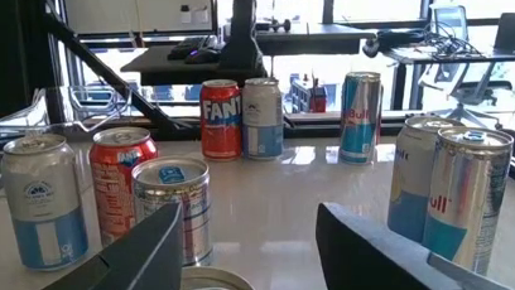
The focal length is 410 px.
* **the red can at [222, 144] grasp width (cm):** 6.3
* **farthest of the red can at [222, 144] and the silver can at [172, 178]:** red can
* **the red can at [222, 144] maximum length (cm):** 12.8
